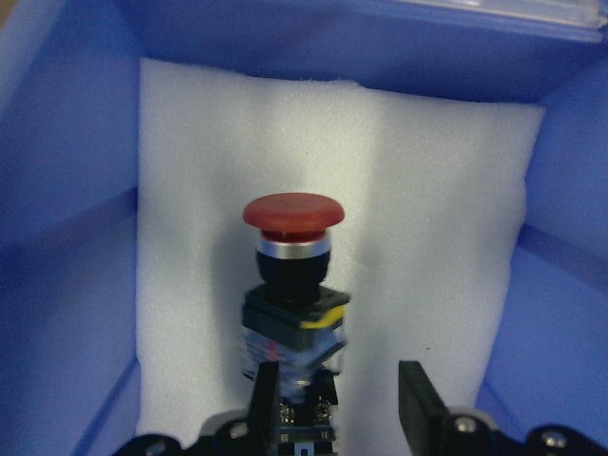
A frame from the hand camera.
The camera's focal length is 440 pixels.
Using the camera on my hand, how far up or down is the blue bin at (70, 52) from where I point? I need it in millimetres. A rough figure will do. Format: JSON Positive means down. -> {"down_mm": -111}
how far is the red-capped button at (288, 218) off the gripper line vertically in the hand cam
I need it in millimetres. A rough figure will do. Format: JSON Use signs: + is down. -> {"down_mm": -61}
What direction, left or right, puts the gripper in line with the blue bin at (70, 52)? Format: JSON -> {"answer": "left"}
Quick one: depth of the red-capped button at (288, 218)? I need it in millimetres. A rough figure will do. Format: JSON -> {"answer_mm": 157}
Checking alignment with the red-capped button at (288, 218): does the arm go left or right? Format: JSON -> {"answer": "left"}
